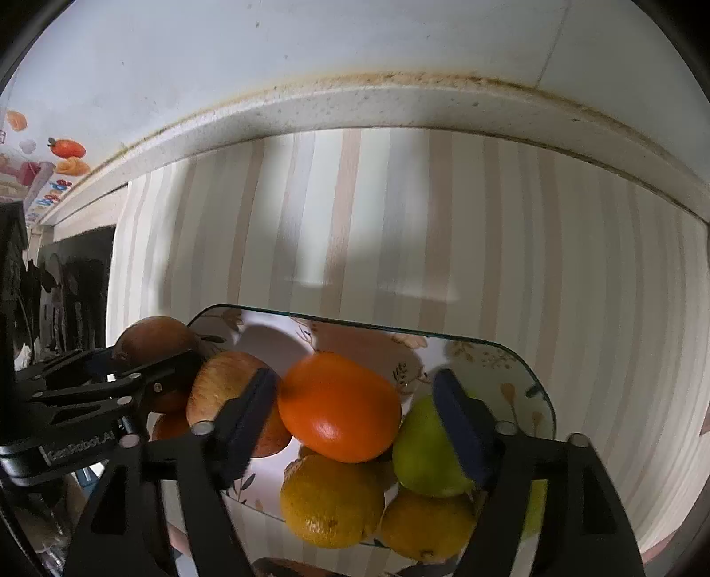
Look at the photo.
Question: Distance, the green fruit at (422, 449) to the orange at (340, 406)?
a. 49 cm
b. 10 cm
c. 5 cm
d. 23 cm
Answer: c.

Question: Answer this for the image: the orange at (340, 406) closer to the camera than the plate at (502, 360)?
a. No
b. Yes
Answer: b.

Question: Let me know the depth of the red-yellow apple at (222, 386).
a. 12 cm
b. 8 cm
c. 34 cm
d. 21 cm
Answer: a.

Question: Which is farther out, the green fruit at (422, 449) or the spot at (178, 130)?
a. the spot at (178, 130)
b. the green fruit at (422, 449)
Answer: a.

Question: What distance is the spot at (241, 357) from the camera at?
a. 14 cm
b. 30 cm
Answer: a.

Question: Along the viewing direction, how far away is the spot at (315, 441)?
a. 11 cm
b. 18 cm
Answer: a.

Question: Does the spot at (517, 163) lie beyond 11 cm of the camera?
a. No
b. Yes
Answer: b.

